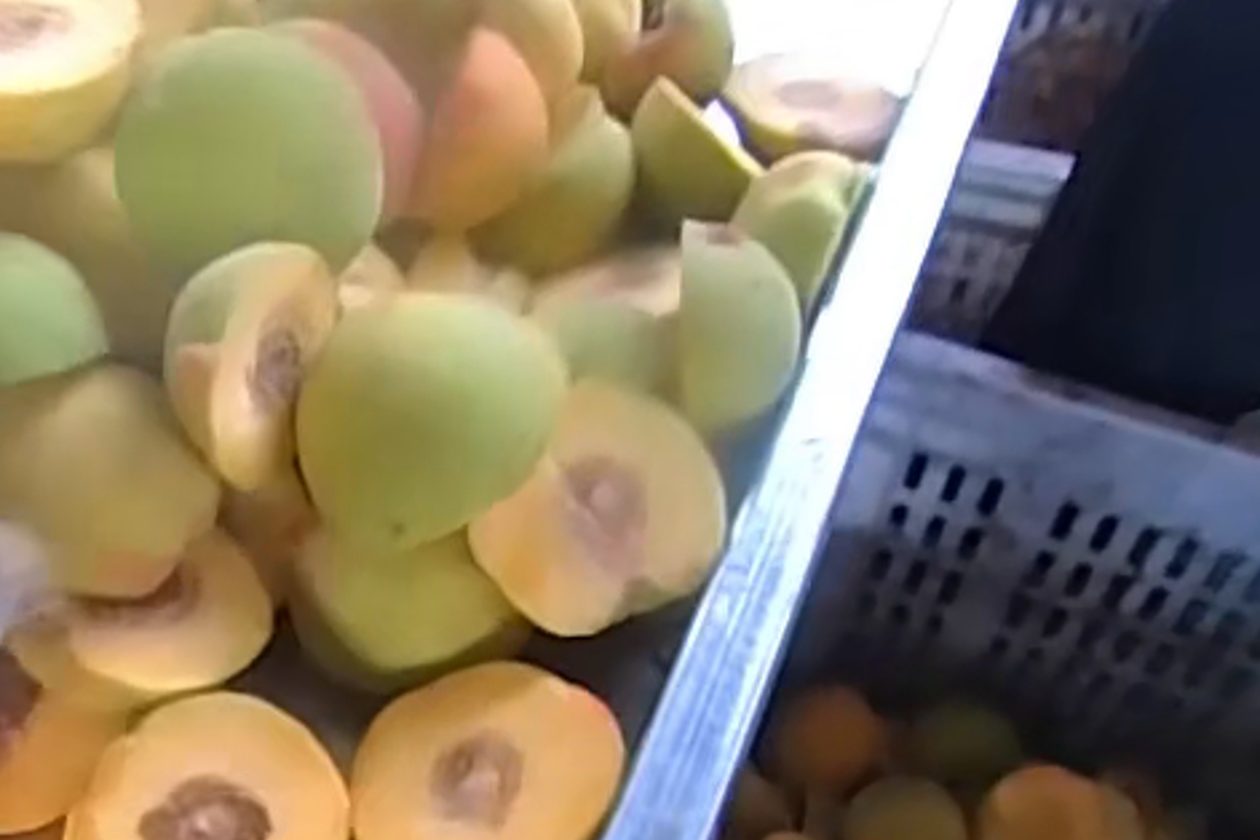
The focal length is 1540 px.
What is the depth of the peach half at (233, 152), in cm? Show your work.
Opposite edges: (113, 152), (381, 152)
True size ~ 6.5 cm
Size in pixels = 381 - 113 = 268 px
Distance from the camera = focal length * true size / size in pixels = 1540 * 6.5 / 268 = 37.4 cm
